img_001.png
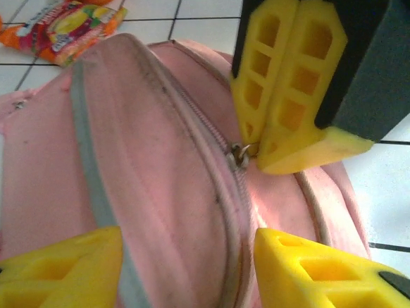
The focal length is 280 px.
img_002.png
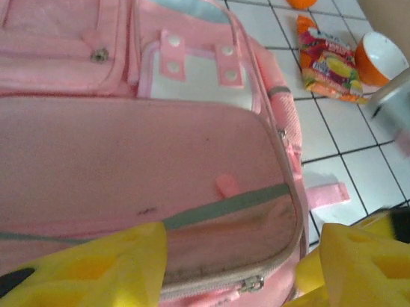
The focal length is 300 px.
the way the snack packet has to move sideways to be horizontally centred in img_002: left.
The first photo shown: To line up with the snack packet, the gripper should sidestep left.
